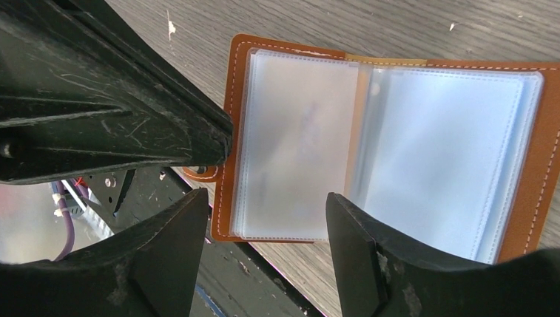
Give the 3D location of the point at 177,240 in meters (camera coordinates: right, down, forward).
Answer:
(-0.034, 0.027, 0.105)

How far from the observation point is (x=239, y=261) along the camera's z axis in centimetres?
23.4

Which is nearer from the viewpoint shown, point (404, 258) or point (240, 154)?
point (404, 258)

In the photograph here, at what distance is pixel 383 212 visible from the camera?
16.5 centimetres

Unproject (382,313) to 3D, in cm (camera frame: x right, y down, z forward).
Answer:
(2.5, 3.8, 7.7)

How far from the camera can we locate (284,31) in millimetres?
196

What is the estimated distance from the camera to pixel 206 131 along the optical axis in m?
0.107

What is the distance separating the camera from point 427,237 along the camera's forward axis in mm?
155

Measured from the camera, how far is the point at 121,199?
301 millimetres

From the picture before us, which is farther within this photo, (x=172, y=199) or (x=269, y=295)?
(x=172, y=199)

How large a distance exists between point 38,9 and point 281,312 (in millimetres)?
209

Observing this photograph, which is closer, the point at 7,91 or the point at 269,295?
the point at 7,91

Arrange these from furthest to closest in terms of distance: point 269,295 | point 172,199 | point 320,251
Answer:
point 172,199, point 269,295, point 320,251

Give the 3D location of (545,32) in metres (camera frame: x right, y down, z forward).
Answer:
(0.108, -0.051, 0.133)

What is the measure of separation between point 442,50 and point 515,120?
0.045m

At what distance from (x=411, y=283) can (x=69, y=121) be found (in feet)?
0.360

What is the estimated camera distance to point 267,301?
22.3 centimetres

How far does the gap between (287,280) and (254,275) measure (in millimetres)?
26

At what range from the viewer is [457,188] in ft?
0.482

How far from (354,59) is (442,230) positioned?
96 mm

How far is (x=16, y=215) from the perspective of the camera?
458mm

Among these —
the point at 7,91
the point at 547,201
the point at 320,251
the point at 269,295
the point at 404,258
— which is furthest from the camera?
the point at 269,295
